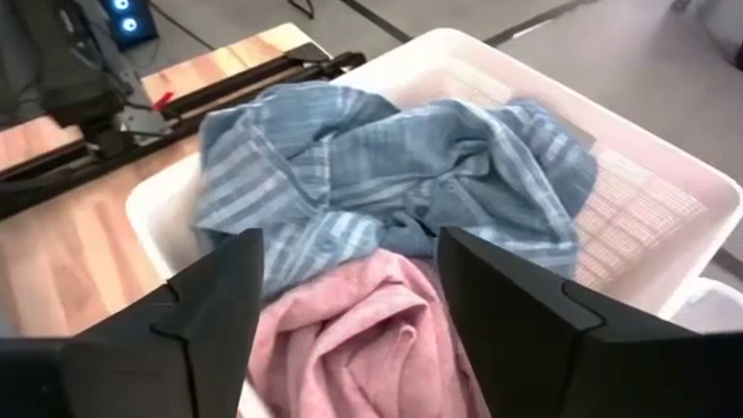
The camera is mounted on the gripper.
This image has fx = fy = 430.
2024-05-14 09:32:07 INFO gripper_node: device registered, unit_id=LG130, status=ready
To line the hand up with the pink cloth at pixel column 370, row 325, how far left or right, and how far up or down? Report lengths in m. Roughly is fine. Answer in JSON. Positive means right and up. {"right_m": 0.03, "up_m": -0.17}
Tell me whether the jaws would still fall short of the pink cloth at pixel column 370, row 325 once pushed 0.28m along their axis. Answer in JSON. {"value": false}
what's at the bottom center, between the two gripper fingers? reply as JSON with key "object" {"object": "pink cloth"}
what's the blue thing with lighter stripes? a crumpled piece of cloth
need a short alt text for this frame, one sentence A black gripper reaches over a pale plastic basket holding crumpled fabric.
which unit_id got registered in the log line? LG130
